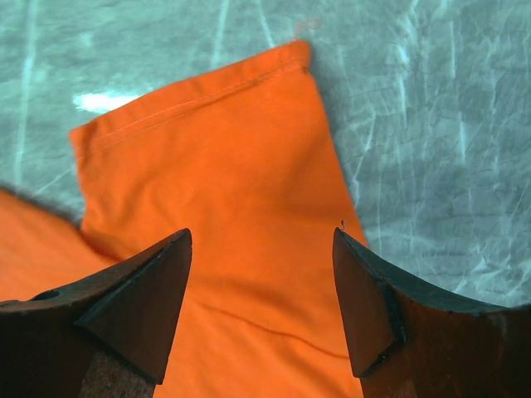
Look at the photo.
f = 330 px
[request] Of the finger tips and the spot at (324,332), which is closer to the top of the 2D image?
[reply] The finger tips.
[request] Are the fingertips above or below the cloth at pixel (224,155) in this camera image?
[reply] Below.
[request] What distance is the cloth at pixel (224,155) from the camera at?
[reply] 19.0 cm.
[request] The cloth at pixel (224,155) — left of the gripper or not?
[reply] Yes.
